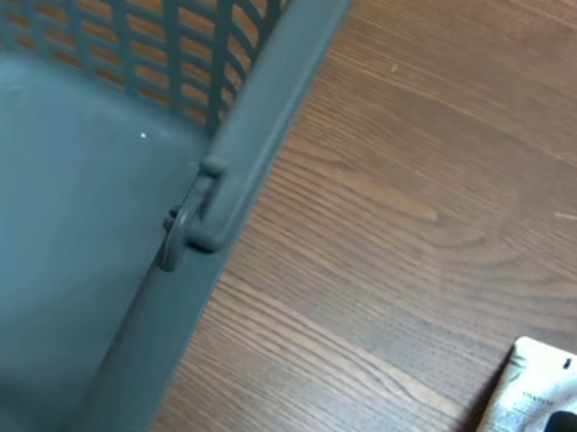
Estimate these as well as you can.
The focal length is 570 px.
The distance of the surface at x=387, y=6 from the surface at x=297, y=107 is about 0.392 m.
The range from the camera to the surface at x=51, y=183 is 0.395 m.
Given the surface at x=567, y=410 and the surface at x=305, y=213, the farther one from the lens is the surface at x=305, y=213.
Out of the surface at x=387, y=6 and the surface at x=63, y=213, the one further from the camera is the surface at x=387, y=6.
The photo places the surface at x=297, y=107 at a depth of 0.153 m.
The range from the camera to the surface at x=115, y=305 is 0.375 m.
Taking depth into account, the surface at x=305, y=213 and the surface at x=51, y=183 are 0.189 m apart.
